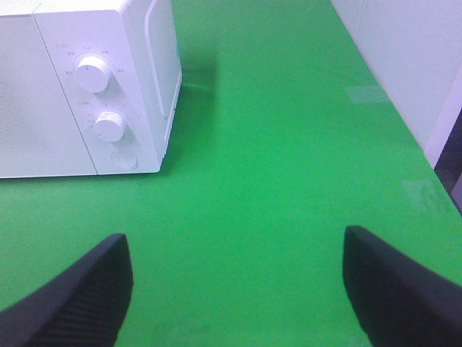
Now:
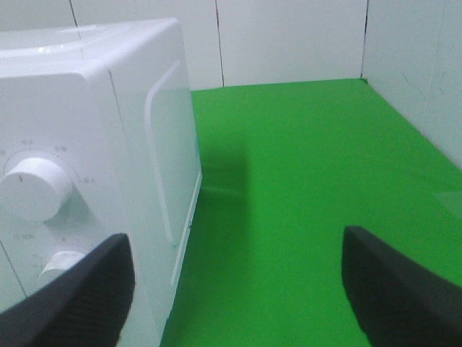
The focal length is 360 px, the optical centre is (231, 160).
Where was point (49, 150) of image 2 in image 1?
[98, 52]
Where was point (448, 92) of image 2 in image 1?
[370, 9]
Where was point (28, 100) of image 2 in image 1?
[87, 24]
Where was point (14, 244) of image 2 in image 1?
[77, 108]
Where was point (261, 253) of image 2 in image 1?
[223, 126]
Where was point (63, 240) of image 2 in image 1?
[106, 105]
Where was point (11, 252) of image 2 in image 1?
[75, 113]
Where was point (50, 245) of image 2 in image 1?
[99, 108]
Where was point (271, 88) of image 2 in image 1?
out of view
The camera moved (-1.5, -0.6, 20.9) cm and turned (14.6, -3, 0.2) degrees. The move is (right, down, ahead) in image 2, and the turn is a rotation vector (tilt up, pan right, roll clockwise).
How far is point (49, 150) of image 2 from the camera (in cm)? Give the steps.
Same point in image 1: (98, 52)
Lens distortion: small
Corrected for the turn = (98, 52) rotated by (-14.6, 3, -0.2) degrees = (124, 148)
Parallax in x = 124 - 49 = 75 px
Pixels from centre = 124 - 231 = -107 px
Depth = (focal length · move right - pixels from centre · move ahead) / parallax = (360 · (-1.5) - (-107) · 20.9) / 75 = (-540 - (-2236.3)) / 75 = 1696.3 / 75 = 22.6 cm
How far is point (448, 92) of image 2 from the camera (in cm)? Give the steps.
Same point in image 1: (370, 9)
Lens distortion: small
Corrected for the turn = (370, 9) rotated by (-14.6, 3, -0.2) degrees = (381, 106)
Parallax in x = 381 - 448 = -67 px
Pixels from centre = 381 - 231 = 150 px
Depth = (focal length · move right - pixels from centre · move ahead) / parallax = (360 · (-1.5) - 150 · 20.9) / (-67) = (-540 - 3135) / (-67) = -3675 / (-67) = 54.9 cm
